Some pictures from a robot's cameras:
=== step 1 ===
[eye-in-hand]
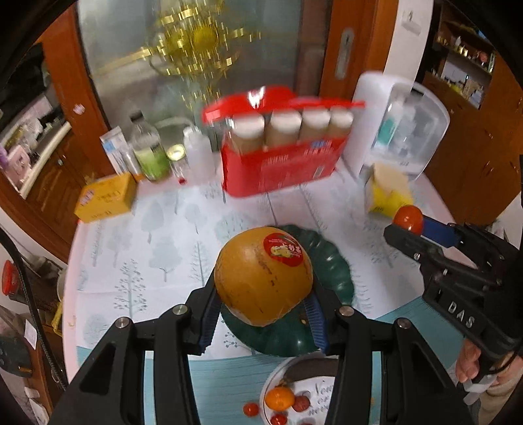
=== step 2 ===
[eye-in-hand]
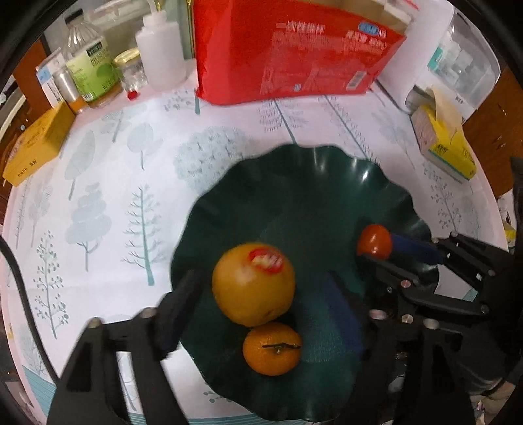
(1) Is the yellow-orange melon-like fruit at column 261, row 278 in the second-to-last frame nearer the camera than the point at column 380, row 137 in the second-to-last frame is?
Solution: Yep
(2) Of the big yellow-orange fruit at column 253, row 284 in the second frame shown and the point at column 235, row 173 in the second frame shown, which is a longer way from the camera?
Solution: The point at column 235, row 173 in the second frame shown
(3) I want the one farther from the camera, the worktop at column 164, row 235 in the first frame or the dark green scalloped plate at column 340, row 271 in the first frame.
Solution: The worktop
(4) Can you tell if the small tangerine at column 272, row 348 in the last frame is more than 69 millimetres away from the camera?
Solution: Yep
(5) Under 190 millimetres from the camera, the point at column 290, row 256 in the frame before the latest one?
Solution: Yep
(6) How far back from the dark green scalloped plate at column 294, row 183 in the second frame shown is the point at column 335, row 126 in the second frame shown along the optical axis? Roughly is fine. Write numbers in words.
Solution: Fifty millimetres
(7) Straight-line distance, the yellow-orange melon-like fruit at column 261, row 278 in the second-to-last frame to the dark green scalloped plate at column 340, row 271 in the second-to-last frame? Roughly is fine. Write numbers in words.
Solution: Three hundred ten millimetres
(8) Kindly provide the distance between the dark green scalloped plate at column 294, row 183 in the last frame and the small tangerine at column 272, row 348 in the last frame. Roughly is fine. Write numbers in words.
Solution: One hundred thirty-two millimetres
